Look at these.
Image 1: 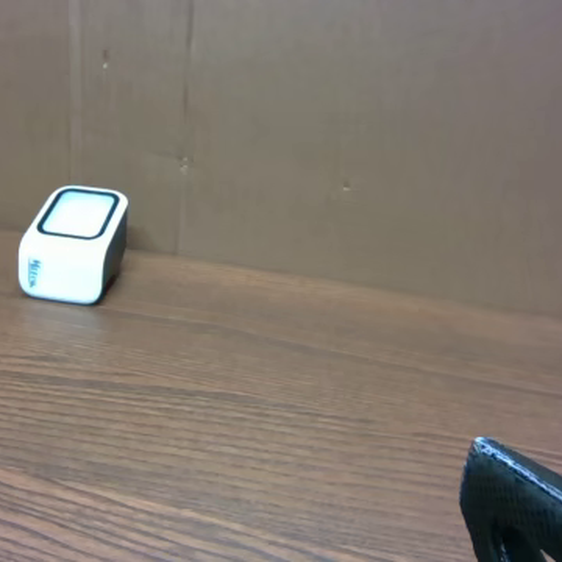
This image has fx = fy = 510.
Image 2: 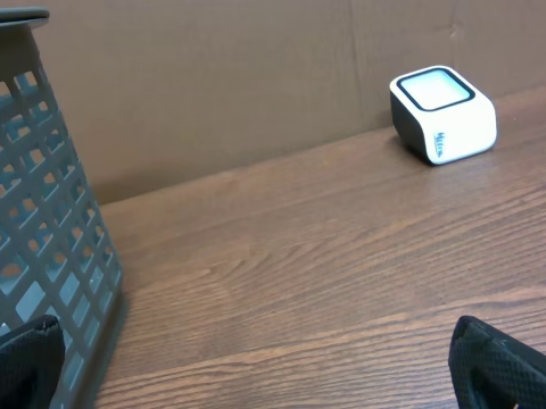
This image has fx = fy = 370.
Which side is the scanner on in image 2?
Right
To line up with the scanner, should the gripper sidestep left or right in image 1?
Left
